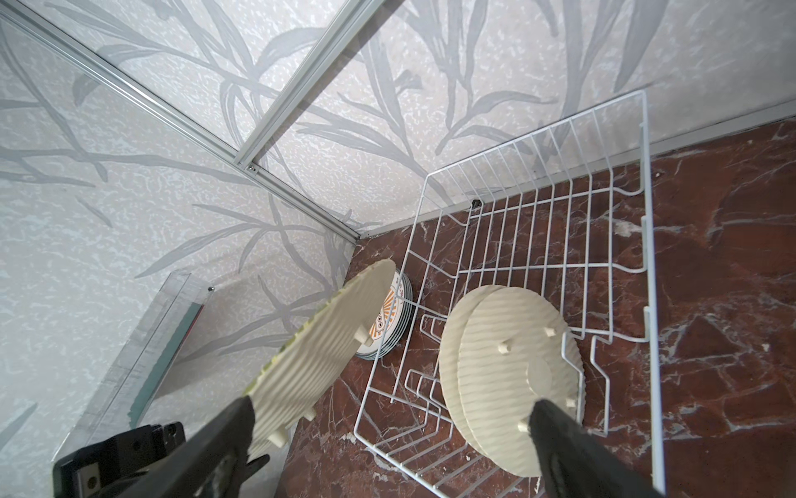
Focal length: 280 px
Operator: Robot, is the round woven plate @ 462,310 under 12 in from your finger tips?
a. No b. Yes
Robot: b
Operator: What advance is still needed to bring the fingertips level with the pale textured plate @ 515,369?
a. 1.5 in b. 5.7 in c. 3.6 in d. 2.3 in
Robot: b
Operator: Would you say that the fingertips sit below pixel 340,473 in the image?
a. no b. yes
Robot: a
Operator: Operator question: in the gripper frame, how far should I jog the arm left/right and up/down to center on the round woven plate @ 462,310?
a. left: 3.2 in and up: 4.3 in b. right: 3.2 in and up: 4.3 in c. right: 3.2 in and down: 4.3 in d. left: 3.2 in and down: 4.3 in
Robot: c
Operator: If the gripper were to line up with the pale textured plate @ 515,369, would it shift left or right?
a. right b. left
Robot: a
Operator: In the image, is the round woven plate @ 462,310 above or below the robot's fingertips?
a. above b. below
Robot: a
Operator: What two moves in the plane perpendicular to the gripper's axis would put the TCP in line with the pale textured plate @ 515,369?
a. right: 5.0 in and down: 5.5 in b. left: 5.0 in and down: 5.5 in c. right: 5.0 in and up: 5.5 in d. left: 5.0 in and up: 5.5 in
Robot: a
